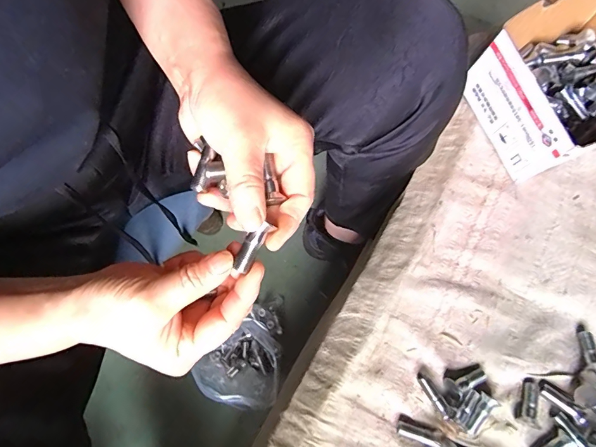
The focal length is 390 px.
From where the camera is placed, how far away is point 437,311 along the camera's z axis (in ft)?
1.220

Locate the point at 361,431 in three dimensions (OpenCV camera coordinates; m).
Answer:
(0.054, 0.177, 0.336)

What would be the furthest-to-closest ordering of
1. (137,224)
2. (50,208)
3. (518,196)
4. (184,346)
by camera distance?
(137,224) → (518,196) → (50,208) → (184,346)

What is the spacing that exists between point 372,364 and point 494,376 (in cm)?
11.2

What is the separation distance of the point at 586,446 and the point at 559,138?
262 mm

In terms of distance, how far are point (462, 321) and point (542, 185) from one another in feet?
0.573

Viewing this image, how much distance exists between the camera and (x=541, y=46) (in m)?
0.418

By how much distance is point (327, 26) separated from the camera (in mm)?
307

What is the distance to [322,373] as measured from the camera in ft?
1.178

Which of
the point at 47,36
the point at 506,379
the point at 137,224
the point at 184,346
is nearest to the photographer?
the point at 47,36

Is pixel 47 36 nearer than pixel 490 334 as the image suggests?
Yes

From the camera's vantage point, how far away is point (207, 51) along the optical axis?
0.235m

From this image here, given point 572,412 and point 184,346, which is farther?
point 572,412

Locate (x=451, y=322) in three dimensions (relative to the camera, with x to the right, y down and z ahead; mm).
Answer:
(142, 92, 371)

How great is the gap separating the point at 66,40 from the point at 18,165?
10.4cm

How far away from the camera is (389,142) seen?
357mm

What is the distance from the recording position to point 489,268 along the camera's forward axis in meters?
0.394

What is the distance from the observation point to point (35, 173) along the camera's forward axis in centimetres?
26.3

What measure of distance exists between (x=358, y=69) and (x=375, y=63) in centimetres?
1.4

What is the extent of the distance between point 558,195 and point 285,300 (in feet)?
1.342

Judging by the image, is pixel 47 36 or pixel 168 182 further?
pixel 168 182

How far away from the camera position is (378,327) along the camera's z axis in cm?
35.7

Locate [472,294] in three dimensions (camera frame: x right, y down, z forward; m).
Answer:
(0.166, 0.068, 0.381)
